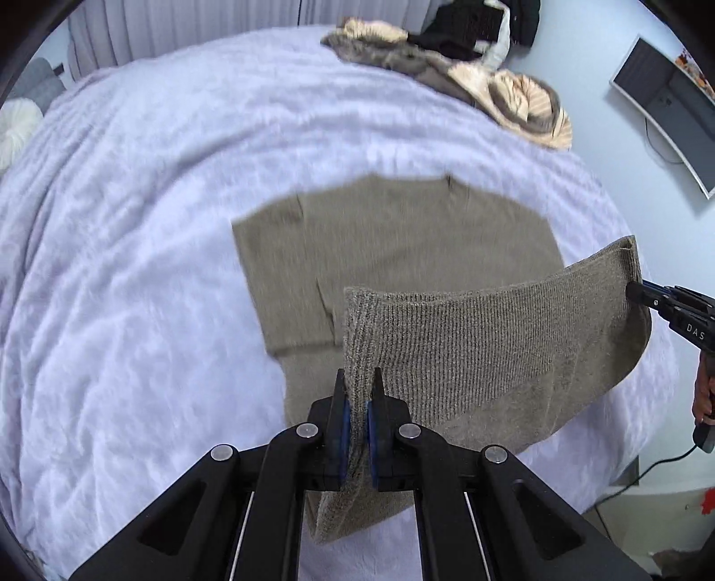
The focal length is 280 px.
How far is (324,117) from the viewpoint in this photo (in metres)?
0.415

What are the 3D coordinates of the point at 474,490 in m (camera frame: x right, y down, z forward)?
(0.033, 0.054, 0.060)

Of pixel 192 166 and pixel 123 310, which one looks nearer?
pixel 123 310

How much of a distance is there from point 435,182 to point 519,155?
29.3 cm

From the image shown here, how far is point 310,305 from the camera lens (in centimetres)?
29.2

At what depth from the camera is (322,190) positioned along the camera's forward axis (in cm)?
35.8

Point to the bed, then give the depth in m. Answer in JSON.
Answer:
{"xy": [134, 268], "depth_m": 0.271}

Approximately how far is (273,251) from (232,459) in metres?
0.277

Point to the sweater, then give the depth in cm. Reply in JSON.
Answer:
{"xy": [402, 242], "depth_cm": 34.8}

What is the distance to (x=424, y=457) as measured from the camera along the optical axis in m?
0.064

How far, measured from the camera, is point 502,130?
51.0 cm

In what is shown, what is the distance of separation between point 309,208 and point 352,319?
0.256 metres

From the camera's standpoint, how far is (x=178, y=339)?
0.248m

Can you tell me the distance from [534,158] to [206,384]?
2.465 feet

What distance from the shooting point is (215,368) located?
0.803ft

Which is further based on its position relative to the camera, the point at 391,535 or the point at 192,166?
the point at 192,166

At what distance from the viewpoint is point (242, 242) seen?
30.7 centimetres

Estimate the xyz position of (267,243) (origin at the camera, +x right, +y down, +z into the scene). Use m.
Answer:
(-0.111, -0.070, 0.312)
